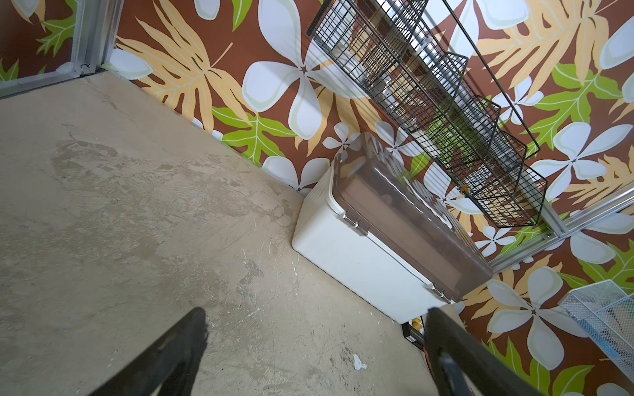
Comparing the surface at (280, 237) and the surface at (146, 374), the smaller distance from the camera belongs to the surface at (146, 374).
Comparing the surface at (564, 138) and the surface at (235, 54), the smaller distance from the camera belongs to the surface at (235, 54).
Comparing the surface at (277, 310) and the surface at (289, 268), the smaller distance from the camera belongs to the surface at (277, 310).
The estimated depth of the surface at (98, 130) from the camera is 32 cm.
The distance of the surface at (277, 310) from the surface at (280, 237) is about 13 cm.
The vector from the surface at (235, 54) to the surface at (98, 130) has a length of 26 cm.
